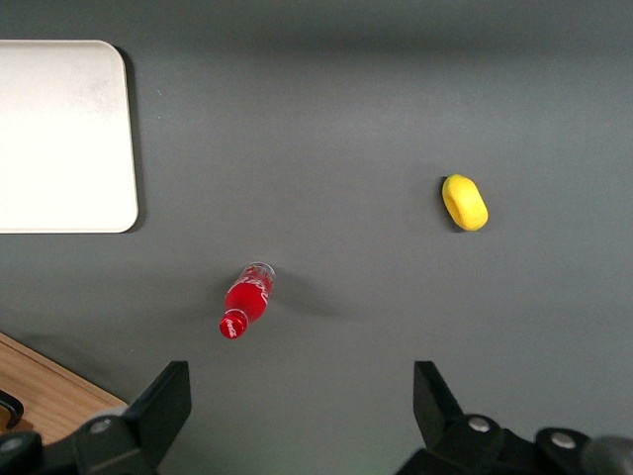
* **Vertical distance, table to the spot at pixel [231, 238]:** 0.0 cm
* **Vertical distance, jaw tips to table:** 43.6 cm
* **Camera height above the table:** 57.8 cm
